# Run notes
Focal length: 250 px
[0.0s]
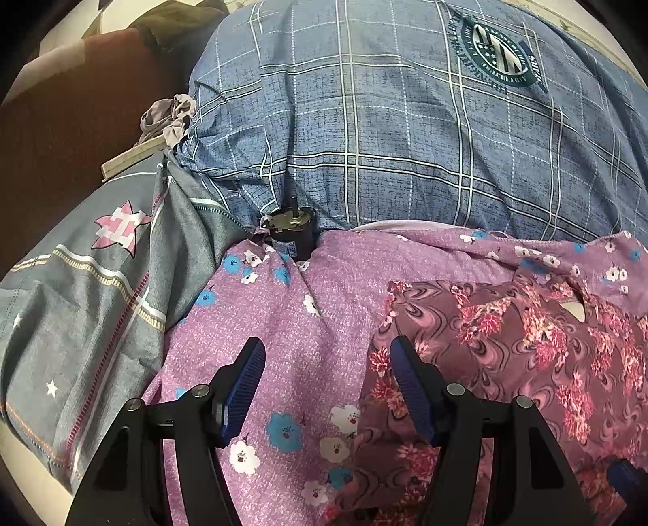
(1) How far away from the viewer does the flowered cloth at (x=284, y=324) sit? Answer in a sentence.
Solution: The range from the camera to the flowered cloth at (x=284, y=324) is 8.1 inches.
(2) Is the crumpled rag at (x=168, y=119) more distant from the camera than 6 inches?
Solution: Yes.
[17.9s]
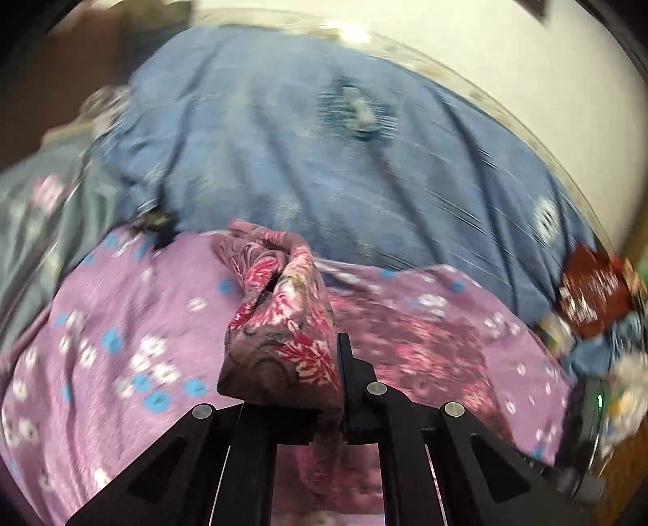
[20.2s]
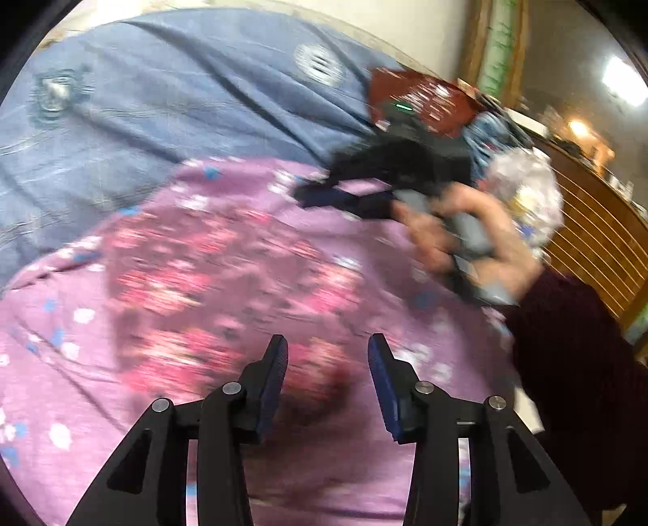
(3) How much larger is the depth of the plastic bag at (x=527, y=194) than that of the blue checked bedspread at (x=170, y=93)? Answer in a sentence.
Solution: Behind the blue checked bedspread at (x=170, y=93), at a greater camera distance, sits the plastic bag at (x=527, y=194), by 5.0 inches.
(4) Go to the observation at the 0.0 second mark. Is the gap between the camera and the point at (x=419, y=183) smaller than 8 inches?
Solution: No.
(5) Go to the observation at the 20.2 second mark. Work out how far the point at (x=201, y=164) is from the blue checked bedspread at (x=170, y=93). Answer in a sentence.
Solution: Taking depth into account, the point at (x=201, y=164) and the blue checked bedspread at (x=170, y=93) are 5.4 inches apart.
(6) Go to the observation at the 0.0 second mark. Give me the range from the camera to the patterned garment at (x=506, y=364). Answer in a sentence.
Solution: In camera coordinates, the patterned garment at (x=506, y=364) has a depth of 5.5 inches.
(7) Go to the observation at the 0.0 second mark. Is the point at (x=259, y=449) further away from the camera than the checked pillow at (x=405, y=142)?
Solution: No.
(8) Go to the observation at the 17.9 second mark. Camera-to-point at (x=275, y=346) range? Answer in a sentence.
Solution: The distance between the lens and the point at (x=275, y=346) is 2.6 inches.
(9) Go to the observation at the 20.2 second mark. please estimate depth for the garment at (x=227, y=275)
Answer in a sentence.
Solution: From the lens, the garment at (x=227, y=275) is about 7.9 inches away.
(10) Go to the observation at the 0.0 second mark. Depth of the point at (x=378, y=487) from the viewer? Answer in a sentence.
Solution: The estimated depth of the point at (x=378, y=487) from the camera is 3.9 inches.
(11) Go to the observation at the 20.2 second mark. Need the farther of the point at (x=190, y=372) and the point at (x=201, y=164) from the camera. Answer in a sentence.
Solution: For the point at (x=190, y=372) versus the point at (x=201, y=164), the deeper object is the point at (x=201, y=164).
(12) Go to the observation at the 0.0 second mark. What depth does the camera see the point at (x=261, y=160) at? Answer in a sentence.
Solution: The camera is separated from the point at (x=261, y=160) by 12.3 inches.
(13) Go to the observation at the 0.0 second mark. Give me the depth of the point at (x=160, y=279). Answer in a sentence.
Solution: The point at (x=160, y=279) sits 8.5 inches from the camera.
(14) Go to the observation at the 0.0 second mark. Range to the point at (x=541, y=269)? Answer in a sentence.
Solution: The scene depth at the point at (x=541, y=269) is 8.7 inches.
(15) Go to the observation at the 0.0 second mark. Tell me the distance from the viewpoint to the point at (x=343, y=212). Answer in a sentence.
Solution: The point at (x=343, y=212) is at a depth of 13.2 inches.
